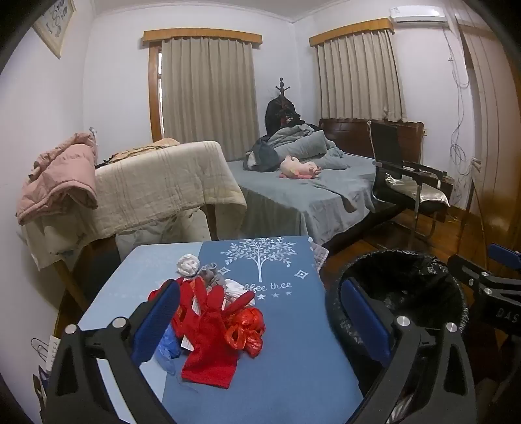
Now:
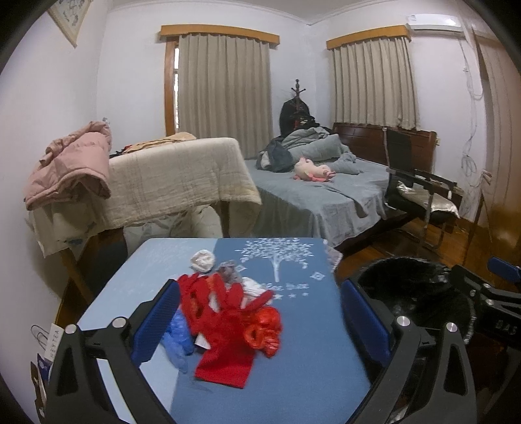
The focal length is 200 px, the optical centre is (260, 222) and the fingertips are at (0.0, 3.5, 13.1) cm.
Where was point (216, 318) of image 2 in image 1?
[198, 320]
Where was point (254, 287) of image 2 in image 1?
[237, 289]
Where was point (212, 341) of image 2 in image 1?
[196, 343]
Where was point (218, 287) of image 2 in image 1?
[198, 291]
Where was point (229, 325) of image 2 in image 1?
[211, 327]
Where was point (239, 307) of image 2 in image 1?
[220, 309]
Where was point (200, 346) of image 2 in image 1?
[185, 348]
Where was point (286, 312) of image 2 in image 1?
[269, 312]
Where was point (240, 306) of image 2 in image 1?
[221, 308]
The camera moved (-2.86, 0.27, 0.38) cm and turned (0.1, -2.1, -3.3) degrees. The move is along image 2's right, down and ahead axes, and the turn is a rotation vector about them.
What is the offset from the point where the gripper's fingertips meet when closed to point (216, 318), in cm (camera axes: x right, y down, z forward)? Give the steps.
Same point in image 1: (198, 320)
Lens distortion: too large to triangulate
Estimated depth ≈ 27.1 cm
Right of the camera ≈ -6.7 cm
Down from the camera ≈ 14.4 cm
From the fingertips = (right, down, depth) − fingertips = (-6.7, 14.4, 27.1) − (0.0, 3.5, 13.1) = (-6.7, 10.9, 14.0) cm
Would the fingertips close on that exact spot? no
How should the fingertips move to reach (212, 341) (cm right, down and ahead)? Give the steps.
Same point in image 1: (196, 343)
Lens distortion: too large to triangulate
Estimated depth ≈ 25.2 cm
Right of the camera ≈ -7.1 cm
Down from the camera ≈ 17.7 cm
From the fingertips = (right, down, depth) − fingertips = (-7.1, 17.7, 25.2) − (0.0, 3.5, 13.1) = (-7.1, 14.2, 12.1) cm
Would the fingertips close on that exact spot? no
